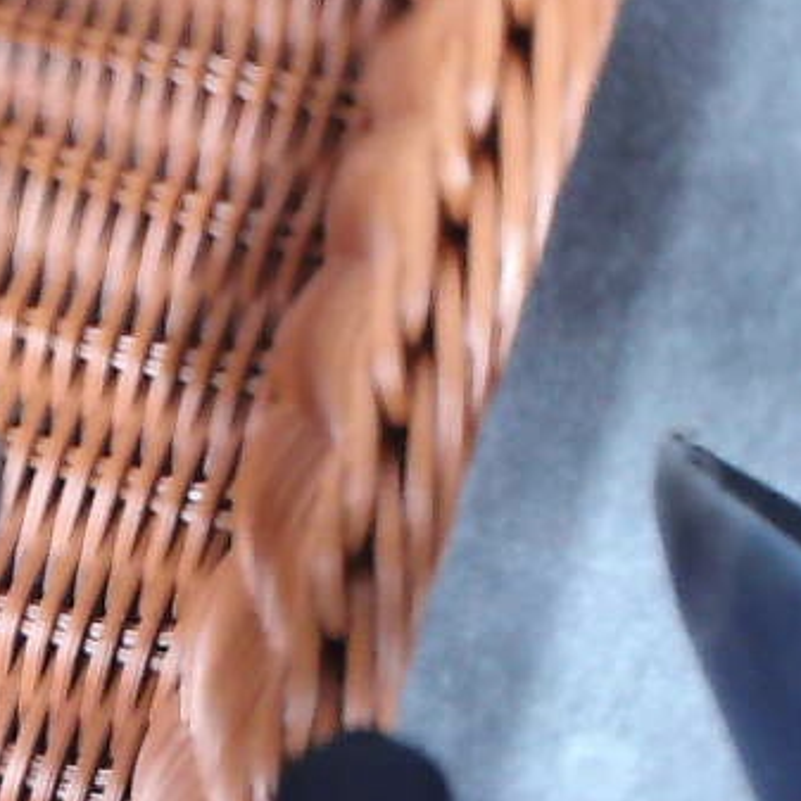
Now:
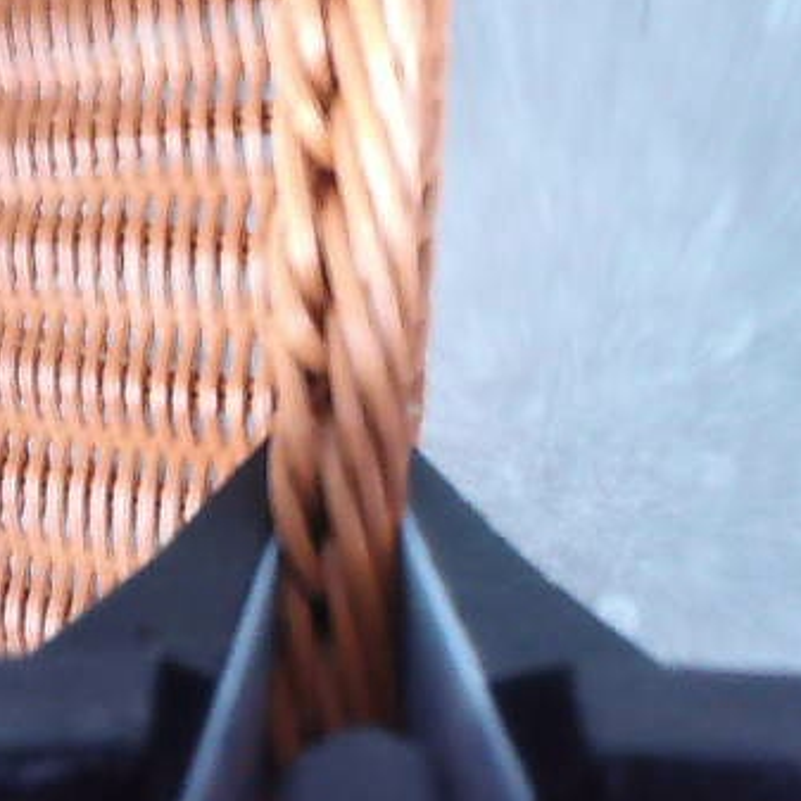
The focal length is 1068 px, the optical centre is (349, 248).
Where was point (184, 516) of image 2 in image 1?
moved
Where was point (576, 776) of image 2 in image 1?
on the gripper
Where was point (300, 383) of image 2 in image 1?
moved
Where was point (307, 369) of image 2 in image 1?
moved
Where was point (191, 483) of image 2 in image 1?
moved
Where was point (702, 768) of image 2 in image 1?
on the gripper
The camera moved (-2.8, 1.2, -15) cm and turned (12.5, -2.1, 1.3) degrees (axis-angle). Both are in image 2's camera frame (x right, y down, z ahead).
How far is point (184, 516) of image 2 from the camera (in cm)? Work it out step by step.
Same point in image 1: it moved, so can't triangulate
Estimated depth ≈ 11.1 cm
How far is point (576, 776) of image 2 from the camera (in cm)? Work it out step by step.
Same point in image 1: it moves with the camera, so can't triangulate
Estimated depth ≈ 6.7 cm
